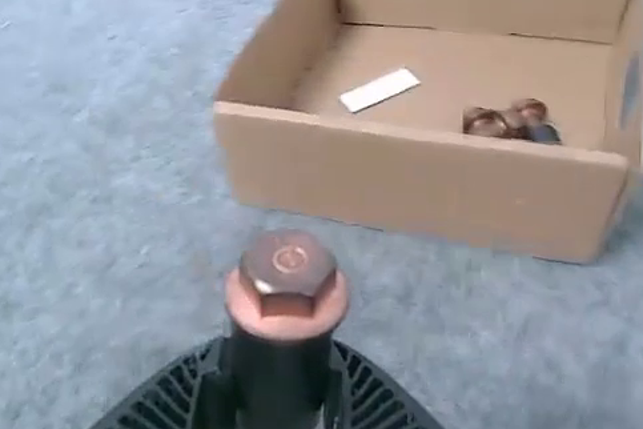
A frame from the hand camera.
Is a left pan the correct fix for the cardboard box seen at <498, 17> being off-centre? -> no
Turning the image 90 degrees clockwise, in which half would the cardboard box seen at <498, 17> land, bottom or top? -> bottom
